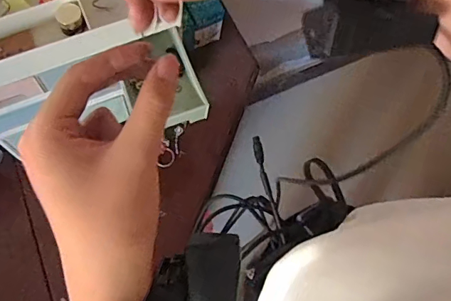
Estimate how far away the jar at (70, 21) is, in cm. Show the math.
Opposite edges: (69, 2), (69, 36)
True size ~ 4.5 cm
Size in the image = 36 - 2 = 34 px
Focal length ~ 430 px
Distance = focal length * true size / size in the image = 430 * 4.5 / 34 = 56.9 cm
